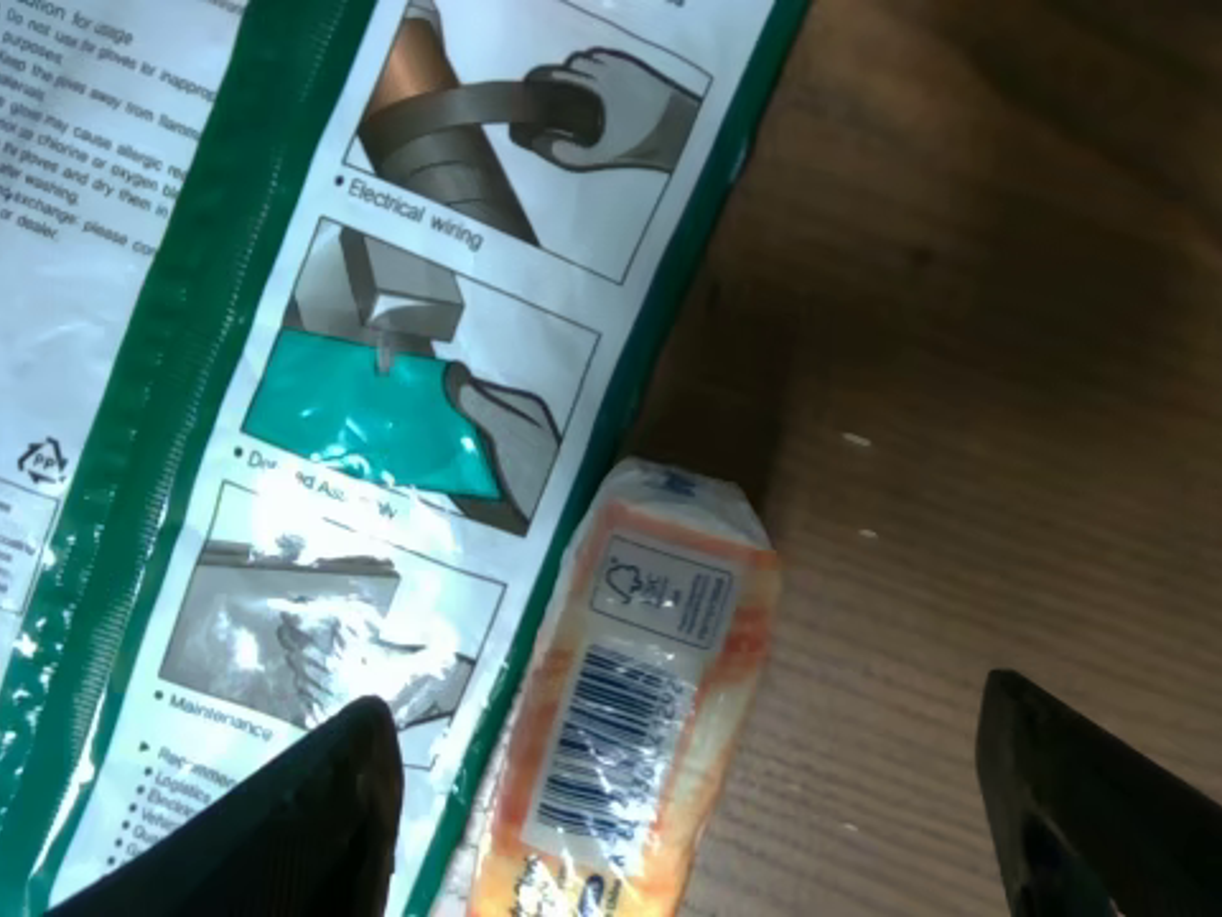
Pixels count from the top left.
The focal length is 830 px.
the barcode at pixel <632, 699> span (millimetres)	25
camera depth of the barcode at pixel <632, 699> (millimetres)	107
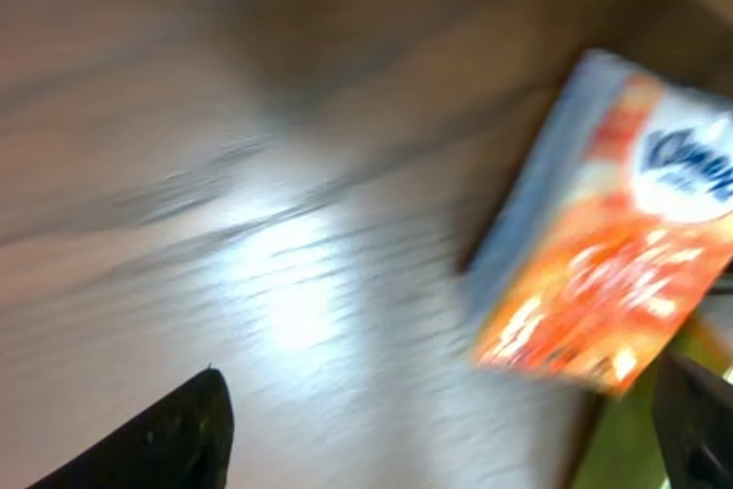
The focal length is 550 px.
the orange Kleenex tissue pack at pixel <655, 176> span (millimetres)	75
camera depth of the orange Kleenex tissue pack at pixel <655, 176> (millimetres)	116
